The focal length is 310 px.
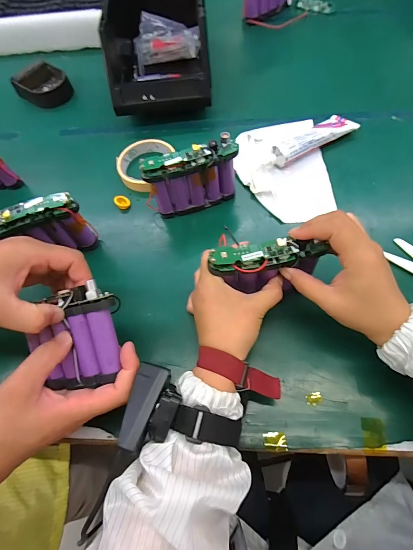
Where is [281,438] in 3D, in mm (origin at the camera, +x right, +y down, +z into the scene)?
(71, 156, 297)

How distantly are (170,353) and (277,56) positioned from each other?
2.028 ft

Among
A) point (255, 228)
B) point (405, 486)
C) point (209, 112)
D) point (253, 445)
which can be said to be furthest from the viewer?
point (209, 112)

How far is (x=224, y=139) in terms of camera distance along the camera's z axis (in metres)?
0.36

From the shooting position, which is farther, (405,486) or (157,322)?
(405,486)

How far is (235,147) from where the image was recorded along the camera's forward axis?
0.37 m

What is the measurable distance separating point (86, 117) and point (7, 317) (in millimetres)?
437

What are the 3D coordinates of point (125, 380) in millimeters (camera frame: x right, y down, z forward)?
(-72, 94, 278)

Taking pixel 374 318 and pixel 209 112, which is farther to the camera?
pixel 209 112

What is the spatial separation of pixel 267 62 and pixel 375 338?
1.937ft

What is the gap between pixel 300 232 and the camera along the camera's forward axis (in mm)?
280

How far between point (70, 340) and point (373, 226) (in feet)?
1.25

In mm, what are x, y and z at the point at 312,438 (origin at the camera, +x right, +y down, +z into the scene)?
(100, 154, 294)

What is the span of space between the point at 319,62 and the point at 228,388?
634 millimetres

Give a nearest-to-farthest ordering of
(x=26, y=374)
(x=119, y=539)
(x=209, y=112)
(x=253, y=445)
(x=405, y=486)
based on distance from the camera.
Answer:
(x=119, y=539), (x=26, y=374), (x=253, y=445), (x=405, y=486), (x=209, y=112)

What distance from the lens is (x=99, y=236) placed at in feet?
1.41

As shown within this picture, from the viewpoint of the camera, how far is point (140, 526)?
22.1 cm

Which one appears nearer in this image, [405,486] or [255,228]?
[255,228]

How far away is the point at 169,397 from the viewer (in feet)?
0.84

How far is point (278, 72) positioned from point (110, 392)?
25.36 inches

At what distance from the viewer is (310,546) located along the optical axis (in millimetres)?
351

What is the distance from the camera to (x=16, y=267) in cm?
26.5

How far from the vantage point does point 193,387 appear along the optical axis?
26.6 centimetres
